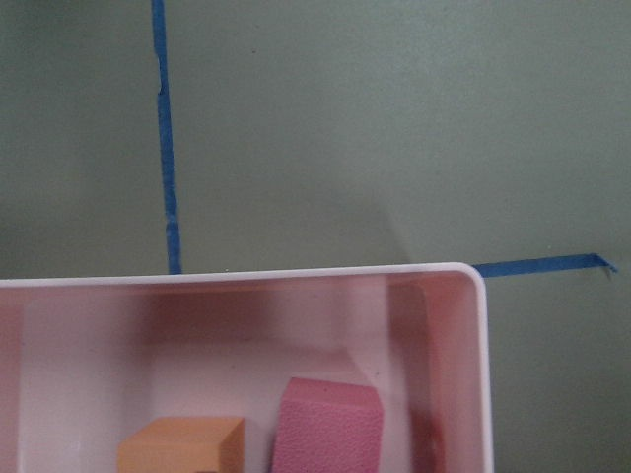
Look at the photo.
(1) What's the as-the-crow-flies distance from the spot at column 19, row 206 to the spot at column 534, row 44? Give it in cm. Just the number.
Solution: 41.9
(2) Let me know the depth of the spot at column 206, row 342. Give it in cm. Just the number.
Solution: 33.7
(3) Distance of the spot at column 392, row 353 from the lens? Give it in cm. Just the number.
Solution: 32.9
(4) I want to know how far the spot at column 276, row 169 is from the camera. Give it in cm. Just the number.
Solution: 34.9
(5) Please report the distance between the lens and the spot at column 534, row 44. Give it in cm. Just the number.
Solution: 34.7
(6) I want to know how far the spot at column 327, row 304 is from the camera. Give it in cm. Just the number.
Solution: 33.5
(7) The spot at column 550, row 421 is how far from the camera? Give it in cm. Just the number.
Solution: 32.1
